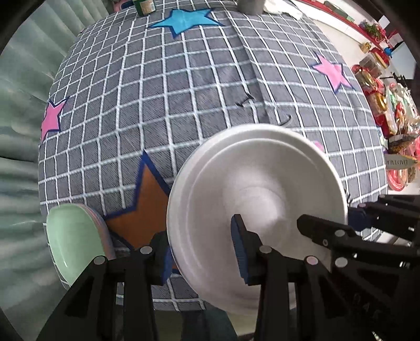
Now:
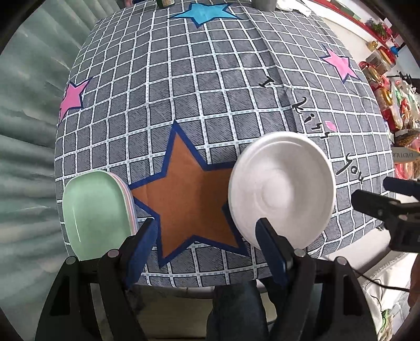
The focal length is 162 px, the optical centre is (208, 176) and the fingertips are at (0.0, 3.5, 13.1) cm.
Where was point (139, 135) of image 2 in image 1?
[110, 165]
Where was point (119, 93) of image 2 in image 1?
[92, 117]
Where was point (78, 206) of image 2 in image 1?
[60, 233]
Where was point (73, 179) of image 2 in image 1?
[54, 207]
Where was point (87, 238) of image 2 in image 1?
[71, 263]
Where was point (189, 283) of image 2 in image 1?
[166, 307]
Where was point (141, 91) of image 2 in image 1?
[112, 115]
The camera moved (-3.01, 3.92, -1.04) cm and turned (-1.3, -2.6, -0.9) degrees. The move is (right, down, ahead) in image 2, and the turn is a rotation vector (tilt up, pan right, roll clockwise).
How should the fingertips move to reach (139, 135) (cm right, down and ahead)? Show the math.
Same point in image 1: (110, 165)
Lens distortion: too large to triangulate
Estimated depth ≈ 22.2 cm
Right of the camera ≈ -10.4 cm
Down from the camera ≈ -6.3 cm
Offset = (right, down, depth) − fingertips = (-10.4, -6.3, 22.2) − (0.0, 3.5, 13.1) = (-10.4, -9.8, 9.1) cm
Between the fingers? no
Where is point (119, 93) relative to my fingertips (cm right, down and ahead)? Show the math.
Same point in image 1: (92, 117)
Lens distortion: too large to triangulate
Estimated depth ≈ 23.1 cm
Right of the camera ≈ -16.0 cm
Down from the camera ≈ -15.0 cm
Offset = (right, down, depth) − fingertips = (-16.0, -15.0, 23.1) − (0.0, 3.5, 13.1) = (-16.0, -18.5, 10.0) cm
Between the fingers? no
